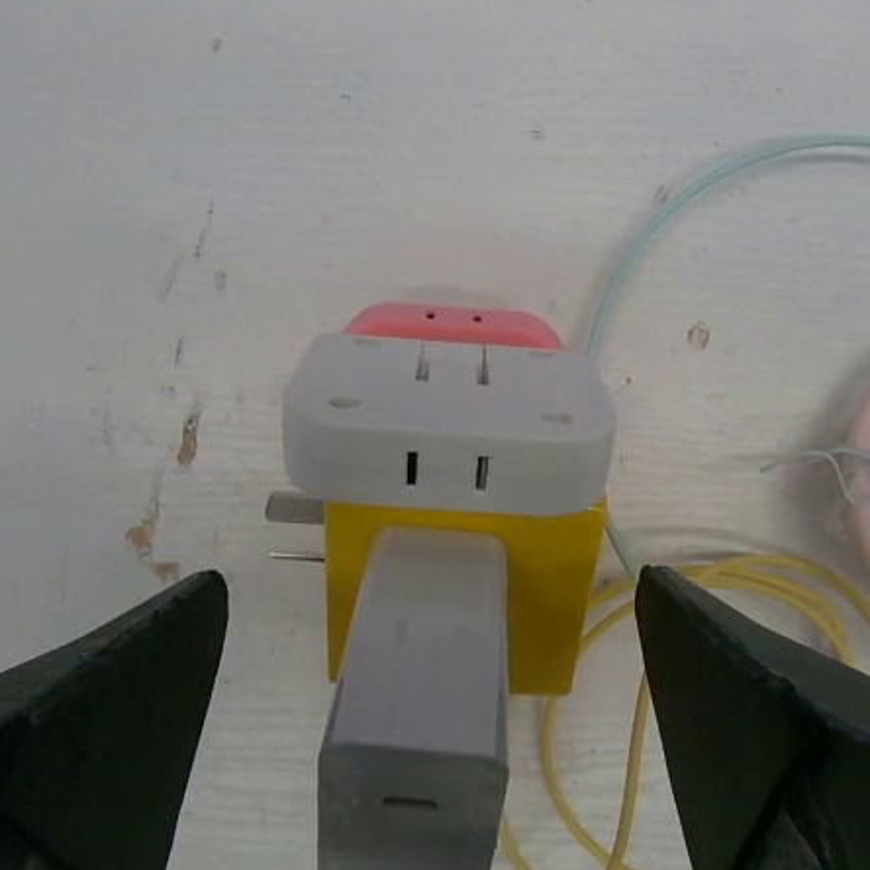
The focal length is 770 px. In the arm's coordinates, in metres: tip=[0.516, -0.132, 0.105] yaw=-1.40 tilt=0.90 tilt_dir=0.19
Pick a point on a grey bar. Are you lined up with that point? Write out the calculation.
Grey bar: at (418, 724)
Going straight down, the gripper lands at: (432, 581)
Error right in the picture ≈ 0.000 m
Error up in the picture ≈ -0.018 m
Picture right, in the arm's axes = (cos(yaw), sin(yaw)) = (cos(-1.40), sin(-1.40)) = (0.170, -0.985)
Picture up, in the arm's axes = (-sin(yaw), cos(yaw)) = (0.985, 0.170)
Move = error right * picture right + error up * picture up = 0.000 * (0.170, -0.985) + (-0.018) * (0.985, 0.170) = (-0.018, -0.003) m
Goal = tip + move = (0.516, -0.132) + (-0.018, -0.003) = (0.498, -0.135) m
Length of the move = sqrt((-0.018)^2 + (-0.003)^2) = 0.018 m
Lined up (within 0.02 m)? 0.018 < 0.02, so yes
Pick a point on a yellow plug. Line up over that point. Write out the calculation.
Yellow plug: at (555, 590)
Going straight down, the gripper lands at: (432, 581)
Error right in the picture ≈ 0.026 m
Error up in the picture ≈ -0.004 m
Picture right, in the arm's axes = (cos(yaw), sin(yaw)) = (cos(-1.40), sin(-1.40)) = (0.170, -0.985)
Picture up, in the arm's axes = (-sin(yaw), cos(yaw)) = (0.985, 0.170)
Move = error right * picture right + error up * picture up = 0.026 * (0.170, -0.985) + (-0.004) * (0.985, 0.170) = (0.000, -0.026) m
Goal = tip + move = (0.516, -0.132) + (0.000, -0.026) = (0.516, -0.158) m
Length of the move = sqrt(0.000^2 + (-0.026)^2) = 0.026 m
Already lined up (within 0.02 m)? 0.026 >= 0.02, so no
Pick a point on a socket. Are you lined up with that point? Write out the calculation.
Socket: at (447, 424)
Going straight down, the gripper lands at: (432, 581)
Error right in the picture ≈ 0.003 m
Error up in the picture ≈ 0.029 m
Picture right, in the arm's axes = (cos(yaw), sin(yaw)) = (cos(-1.40), sin(-1.40)) = (0.170, -0.985)
Picture up, in the arm's axes = (-sin(yaw), cos(yaw)) = (0.985, 0.170)
Move = error right * picture right + error up * picture up = 0.003 * (0.170, -0.985) + 0.029 * (0.985, 0.170) = (0.029, 0.002) m
Goal = tip + move = (0.516, -0.132) + (0.029, 0.002) = (0.545, -0.130) m
Length of the move = sqrt(0.029^2 + 0.002^2) = 0.029 m
Lined up (within 0.02 m)? 0.029 >= 0.02, so no
